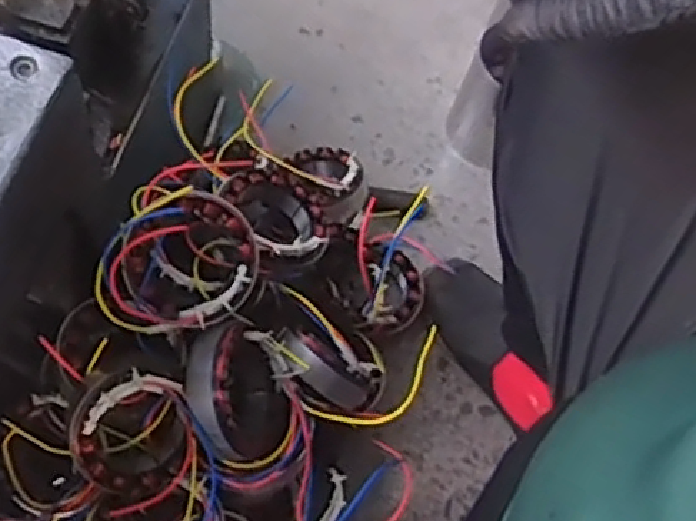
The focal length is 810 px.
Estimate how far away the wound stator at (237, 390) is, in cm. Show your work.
Edges: (205, 330), (264, 458)
Actual size ≈ 12.4 cm
Size in pixels = sqrt((264 - 205)^2 + (458 - 330)^2) = 141 px
Depth = focal length * actual size / size in pixels = 810 * 12.4 / 141 = 71.2 cm
